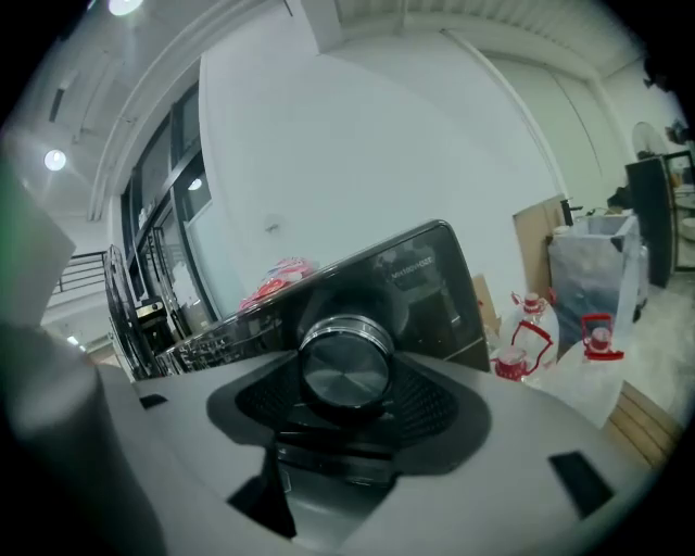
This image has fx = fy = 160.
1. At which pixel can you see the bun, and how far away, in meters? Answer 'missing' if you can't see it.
missing
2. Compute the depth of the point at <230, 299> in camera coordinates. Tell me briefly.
1.447 m from the camera.
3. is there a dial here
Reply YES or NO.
YES
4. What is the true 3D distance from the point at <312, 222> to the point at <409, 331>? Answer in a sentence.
The distance is about 0.855 m.
